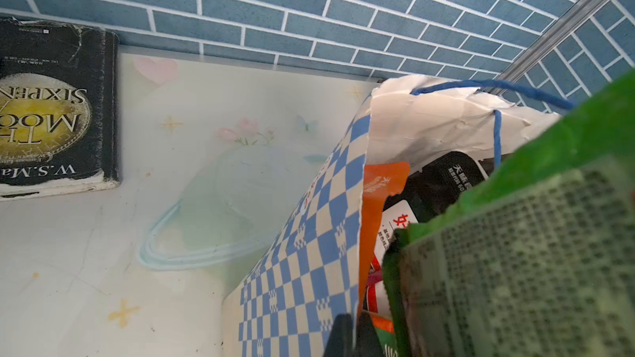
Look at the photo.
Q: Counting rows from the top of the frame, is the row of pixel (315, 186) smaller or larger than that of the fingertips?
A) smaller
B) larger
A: A
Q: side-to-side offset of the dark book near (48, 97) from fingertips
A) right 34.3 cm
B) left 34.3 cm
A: B
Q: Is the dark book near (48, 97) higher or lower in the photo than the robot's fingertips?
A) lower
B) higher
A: B
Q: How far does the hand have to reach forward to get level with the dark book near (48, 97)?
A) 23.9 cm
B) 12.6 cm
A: A
